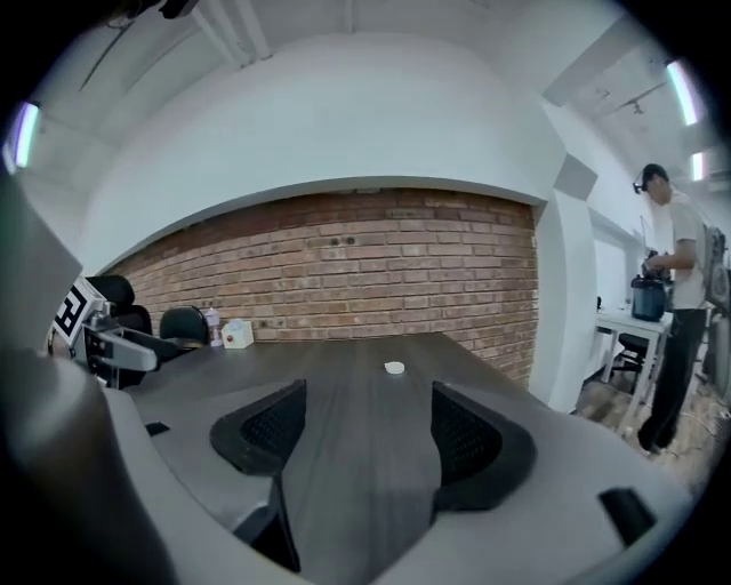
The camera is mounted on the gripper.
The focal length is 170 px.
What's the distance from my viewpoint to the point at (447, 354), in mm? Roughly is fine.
538 mm
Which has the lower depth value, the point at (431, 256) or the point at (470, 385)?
The point at (470, 385)
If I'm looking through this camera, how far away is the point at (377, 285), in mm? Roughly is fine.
786 mm
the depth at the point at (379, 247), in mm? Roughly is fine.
780 mm
